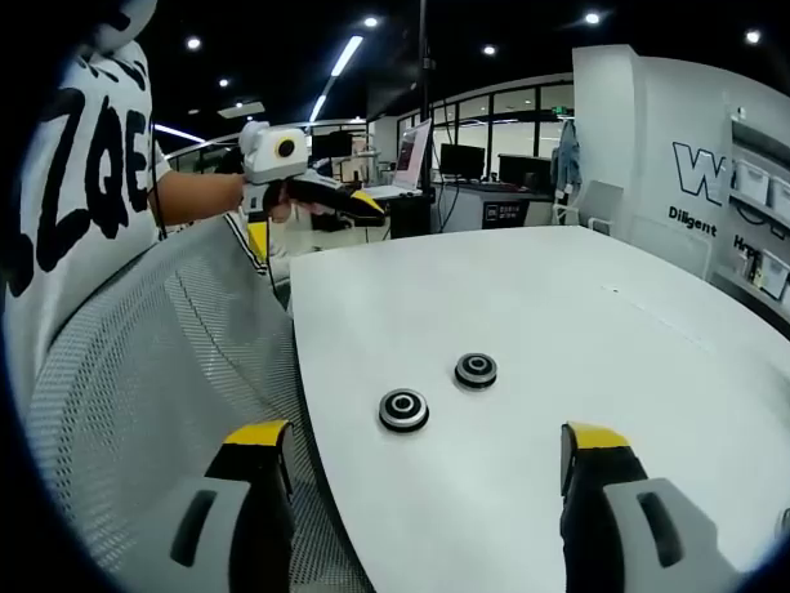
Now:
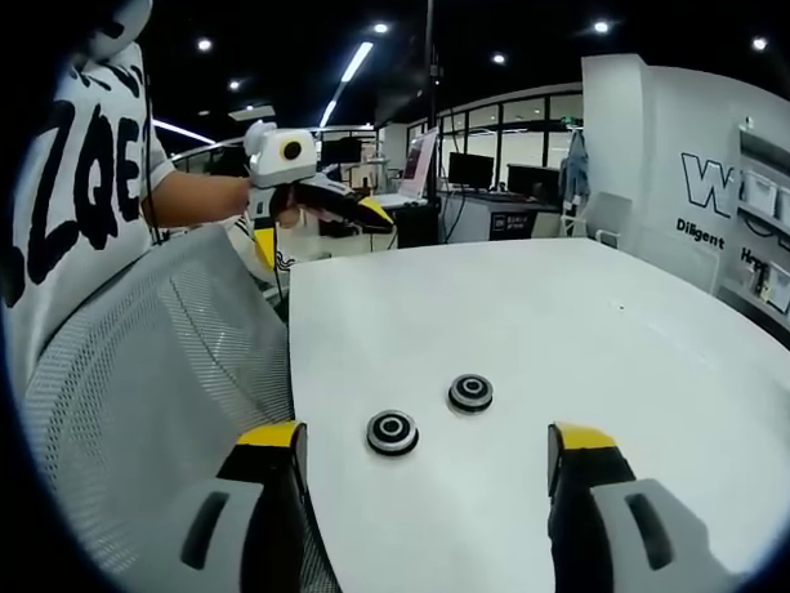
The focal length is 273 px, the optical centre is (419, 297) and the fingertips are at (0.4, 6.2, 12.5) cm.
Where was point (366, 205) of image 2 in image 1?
[359, 198]
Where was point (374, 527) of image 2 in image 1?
[391, 504]
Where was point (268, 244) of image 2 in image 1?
[261, 237]
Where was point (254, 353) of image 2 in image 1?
[257, 343]
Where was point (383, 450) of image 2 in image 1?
[395, 427]
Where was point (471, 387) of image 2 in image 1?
[476, 364]
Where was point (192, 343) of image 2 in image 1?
[198, 335]
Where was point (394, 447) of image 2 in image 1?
[406, 423]
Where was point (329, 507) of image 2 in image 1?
[346, 486]
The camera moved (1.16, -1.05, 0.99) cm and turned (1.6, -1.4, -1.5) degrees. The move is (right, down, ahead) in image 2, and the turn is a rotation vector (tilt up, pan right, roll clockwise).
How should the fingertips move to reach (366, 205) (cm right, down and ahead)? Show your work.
In image 1: (359, 198)
Lens distortion: small
Corrected for the turn = (359, 198) rotated by (-1.6, 1.4, 1.5) degrees = (369, 206)
Disparity in x = 369 - 366 = 3 px, too small to triangulate
Estimated depth ~ 25.1 cm
Right of the camera ~ -5.2 cm
Down from the camera ~ -8.9 cm
From the fingertips = (right, down, depth) - fingertips = (-5.2, -8.9, 25.1) - (0.4, 6.2, 12.5) = (-5.6, -15.1, 12.6) cm
Between the fingers? no
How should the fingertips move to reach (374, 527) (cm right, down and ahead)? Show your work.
In image 1: (391, 504)
Lens distortion: too large to triangulate
Estimated depth ~ 14.0 cm
Right of the camera ~ -3.3 cm
Down from the camera ~ 16.4 cm
From the fingertips = (right, down, depth) - fingertips = (-3.3, 16.4, 14.0) - (0.4, 6.2, 12.5) = (-3.7, 10.2, 1.5) cm
Between the fingers? no
